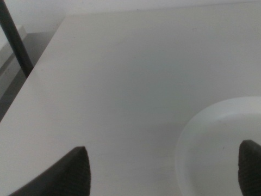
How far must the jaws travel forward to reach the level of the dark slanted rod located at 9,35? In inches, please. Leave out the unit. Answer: 11.0
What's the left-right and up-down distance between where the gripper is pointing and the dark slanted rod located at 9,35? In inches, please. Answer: left 8.9, up 1.1
